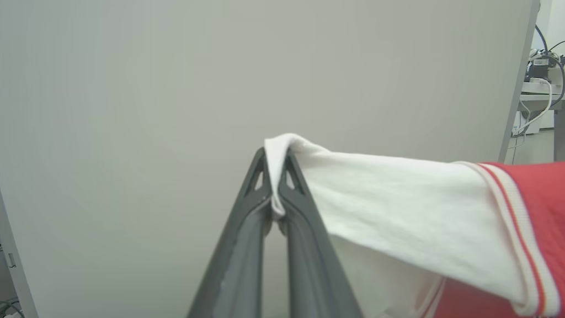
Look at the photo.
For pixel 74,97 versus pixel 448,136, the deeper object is pixel 448,136.
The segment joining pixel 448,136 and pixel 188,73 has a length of 630 mm.
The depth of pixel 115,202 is 522 mm.
